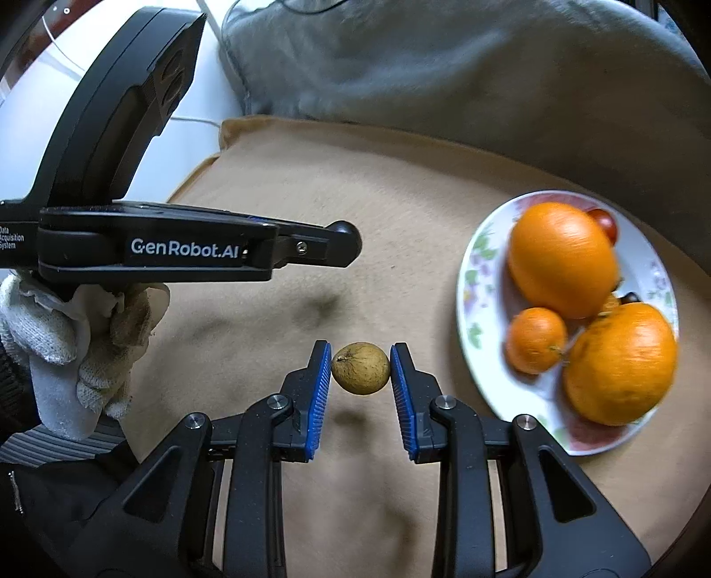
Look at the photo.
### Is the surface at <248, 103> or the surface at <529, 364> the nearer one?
surface at <529, 364>

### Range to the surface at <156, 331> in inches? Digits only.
9.3

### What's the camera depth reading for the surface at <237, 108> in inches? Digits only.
14.4

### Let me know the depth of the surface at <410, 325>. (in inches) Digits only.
7.0

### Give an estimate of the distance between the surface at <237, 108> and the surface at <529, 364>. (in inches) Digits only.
20.2

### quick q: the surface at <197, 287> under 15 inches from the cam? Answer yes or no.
yes

